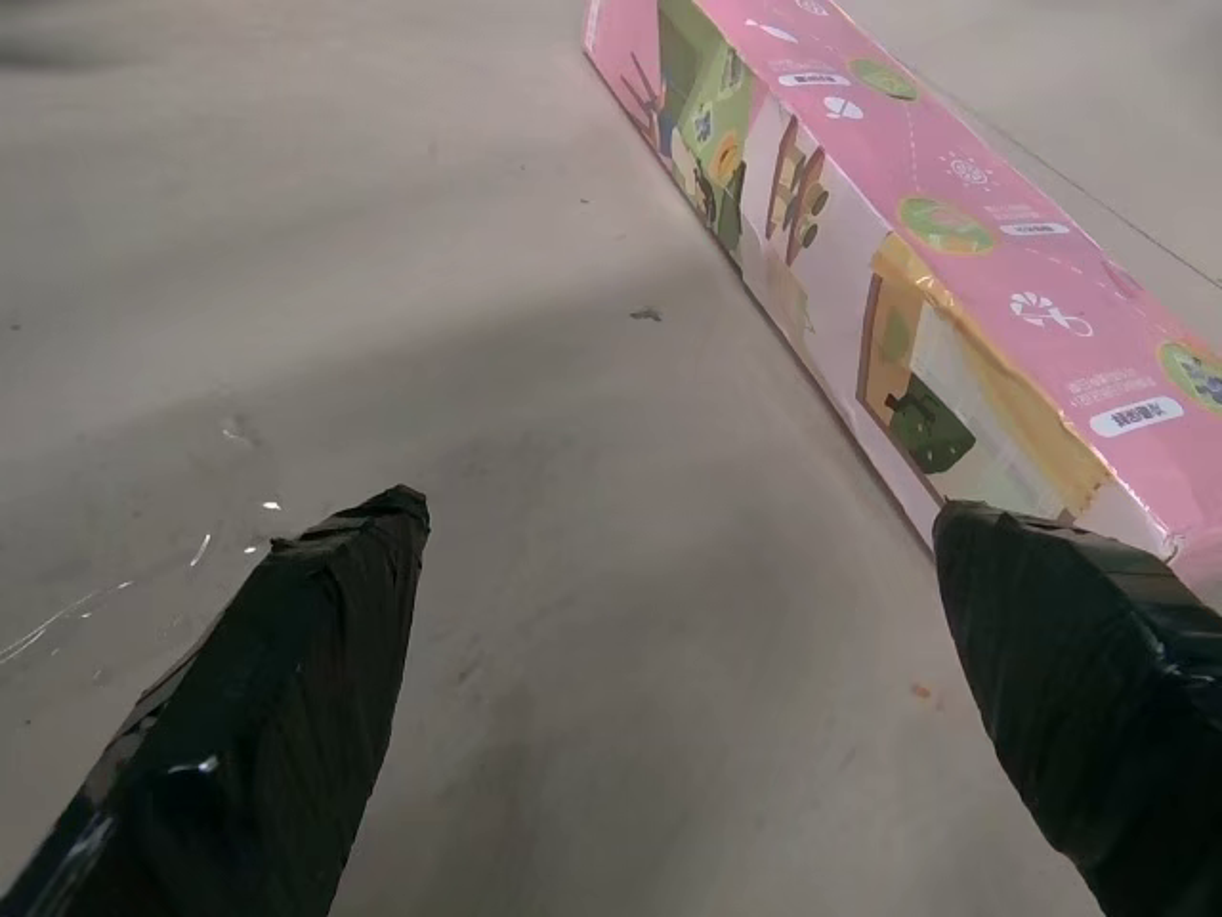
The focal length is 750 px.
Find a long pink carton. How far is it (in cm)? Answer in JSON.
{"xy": [995, 362], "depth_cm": 14.2}
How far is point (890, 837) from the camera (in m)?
0.130
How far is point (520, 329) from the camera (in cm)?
19.3
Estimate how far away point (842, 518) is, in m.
0.175
